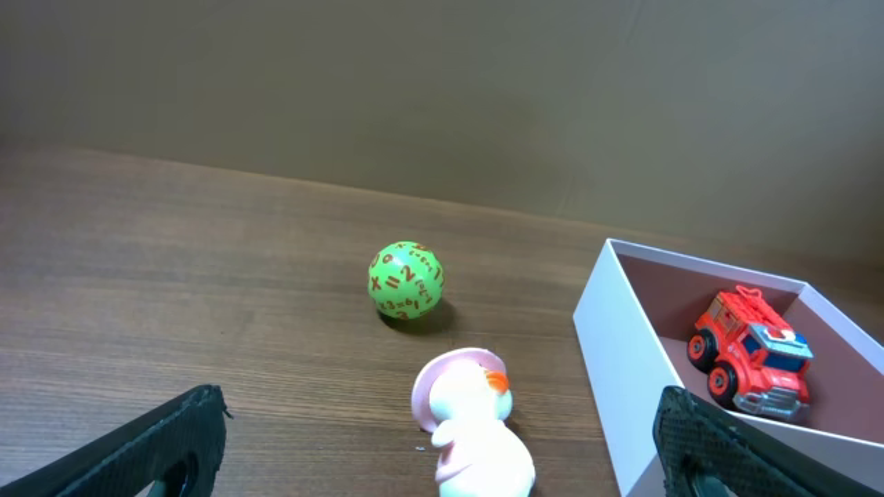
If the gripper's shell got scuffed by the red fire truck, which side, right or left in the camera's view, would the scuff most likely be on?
Right.
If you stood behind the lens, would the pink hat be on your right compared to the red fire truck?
No.
